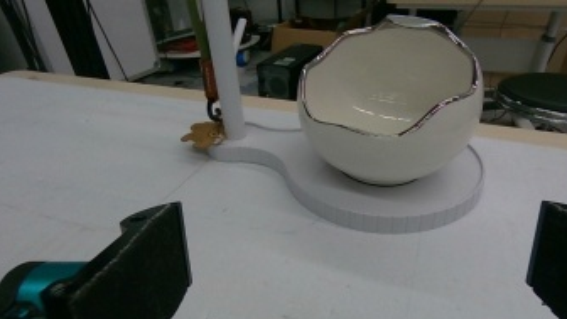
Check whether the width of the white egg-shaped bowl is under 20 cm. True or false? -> true
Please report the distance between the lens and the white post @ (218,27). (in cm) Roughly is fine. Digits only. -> 29
